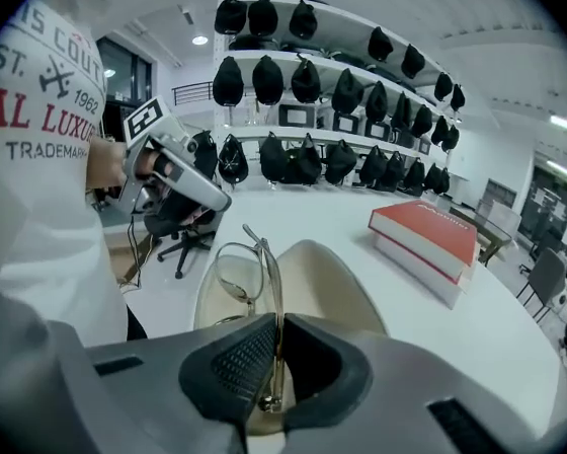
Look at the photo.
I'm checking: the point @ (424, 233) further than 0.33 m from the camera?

nope

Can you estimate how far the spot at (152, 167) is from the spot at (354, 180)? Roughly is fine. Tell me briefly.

The distance is about 1.24 m.

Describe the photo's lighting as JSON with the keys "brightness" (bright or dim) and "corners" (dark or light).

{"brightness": "bright", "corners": "dark"}

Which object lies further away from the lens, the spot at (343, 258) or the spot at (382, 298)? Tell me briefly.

The spot at (343, 258) is further.

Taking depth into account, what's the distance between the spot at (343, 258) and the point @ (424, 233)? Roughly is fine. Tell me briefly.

roughly 0.13 m

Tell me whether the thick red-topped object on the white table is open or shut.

It is shut.

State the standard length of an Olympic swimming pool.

50 metres

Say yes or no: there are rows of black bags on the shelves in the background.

Yes, there are.

